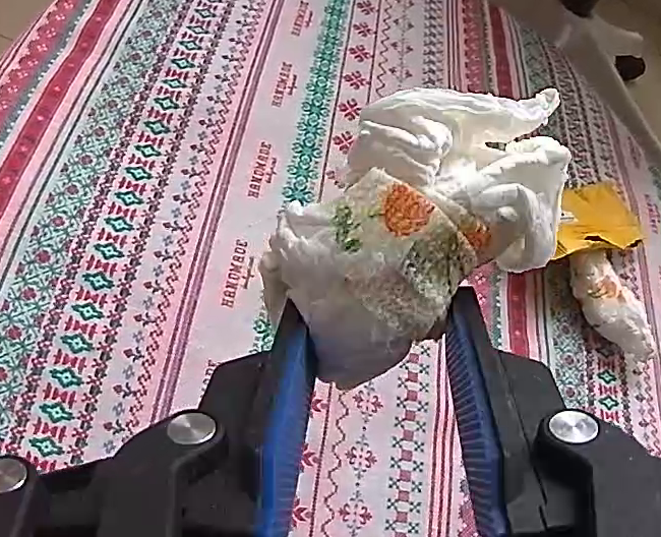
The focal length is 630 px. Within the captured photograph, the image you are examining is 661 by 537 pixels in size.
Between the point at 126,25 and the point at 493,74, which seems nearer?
the point at 126,25

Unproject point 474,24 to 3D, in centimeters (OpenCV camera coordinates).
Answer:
(12.5, -21.1, 50.9)

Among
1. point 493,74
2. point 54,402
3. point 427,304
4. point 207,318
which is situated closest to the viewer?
point 427,304

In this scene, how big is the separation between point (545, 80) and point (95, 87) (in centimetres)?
37.2

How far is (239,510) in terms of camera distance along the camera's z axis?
7.4 cm

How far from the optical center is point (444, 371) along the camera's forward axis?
0.349 metres

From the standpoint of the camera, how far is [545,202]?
0.120 m

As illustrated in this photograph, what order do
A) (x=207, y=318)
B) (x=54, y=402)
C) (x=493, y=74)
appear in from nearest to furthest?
(x=54, y=402) < (x=207, y=318) < (x=493, y=74)

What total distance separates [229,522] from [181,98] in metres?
0.342

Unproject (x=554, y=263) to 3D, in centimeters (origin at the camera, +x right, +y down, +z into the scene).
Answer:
(15.3, 0.0, 41.3)

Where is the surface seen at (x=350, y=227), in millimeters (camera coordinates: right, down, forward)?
(4, -7, 112)

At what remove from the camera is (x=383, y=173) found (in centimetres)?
11.1

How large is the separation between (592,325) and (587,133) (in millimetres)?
192

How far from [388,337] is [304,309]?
16mm

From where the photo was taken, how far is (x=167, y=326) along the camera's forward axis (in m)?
0.310

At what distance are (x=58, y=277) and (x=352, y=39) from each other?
277mm

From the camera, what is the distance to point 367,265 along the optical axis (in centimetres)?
11.0

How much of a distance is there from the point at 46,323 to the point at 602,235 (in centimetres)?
35.2

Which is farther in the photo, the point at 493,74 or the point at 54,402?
the point at 493,74

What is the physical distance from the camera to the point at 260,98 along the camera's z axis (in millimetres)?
394

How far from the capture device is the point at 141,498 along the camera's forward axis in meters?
0.071

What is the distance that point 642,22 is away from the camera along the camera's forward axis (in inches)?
46.87

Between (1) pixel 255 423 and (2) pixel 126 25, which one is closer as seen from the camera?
(1) pixel 255 423
